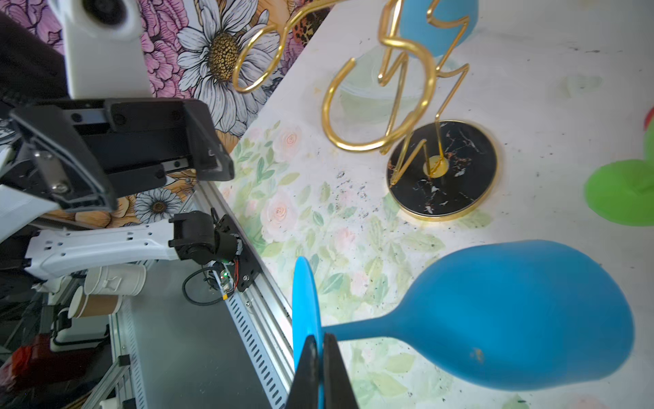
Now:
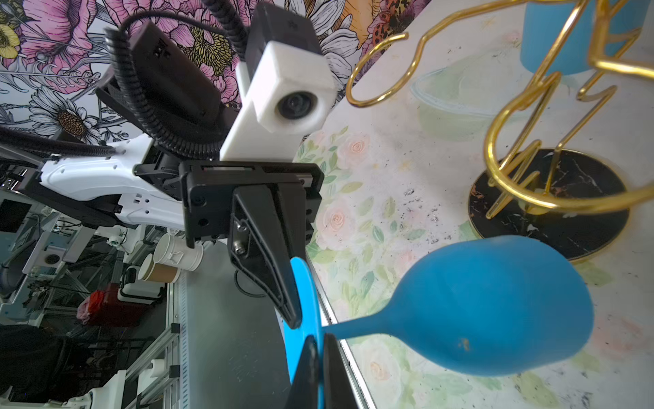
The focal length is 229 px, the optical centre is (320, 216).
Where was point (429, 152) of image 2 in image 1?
[353, 136]
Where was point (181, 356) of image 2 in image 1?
[135, 388]
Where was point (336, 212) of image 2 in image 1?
[278, 205]
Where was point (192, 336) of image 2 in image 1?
[145, 364]
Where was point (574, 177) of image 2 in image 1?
[459, 142]
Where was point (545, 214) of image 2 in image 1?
[443, 176]
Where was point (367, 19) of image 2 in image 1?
[283, 14]
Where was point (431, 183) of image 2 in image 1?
[357, 164]
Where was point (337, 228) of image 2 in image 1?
[280, 220]
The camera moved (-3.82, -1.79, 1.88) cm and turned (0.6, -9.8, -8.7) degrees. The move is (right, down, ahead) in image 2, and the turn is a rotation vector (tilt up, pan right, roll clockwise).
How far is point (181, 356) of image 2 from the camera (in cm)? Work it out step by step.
Match in image 1: (135, 388)
Lens distortion: small, but non-square pixels can throw off triangulation
Depth ≈ 65.4 cm
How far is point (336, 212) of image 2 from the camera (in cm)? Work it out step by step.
Match in image 1: (278, 205)
Lens distortion: small
Without the rotation = (278, 205) rotated by (-0.6, 9.8, 8.7) degrees = (319, 204)
Disparity in x = 319 - 336 = -17 px
Pixels from centre = 319 - 320 = -1 px
Depth = (focal length · move right - pixels from centre · move ahead) / disparity = (229 · (-3.82) - (-1) · 1.88) / (-17) = (-874.78 - (-1.88)) / (-17) = -872.9 / (-17) = 51.3 cm
